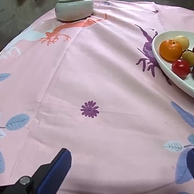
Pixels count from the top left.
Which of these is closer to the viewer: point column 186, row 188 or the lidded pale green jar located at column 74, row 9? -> point column 186, row 188
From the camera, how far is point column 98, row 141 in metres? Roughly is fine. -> 0.17
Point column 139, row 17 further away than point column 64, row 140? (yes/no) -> Yes.
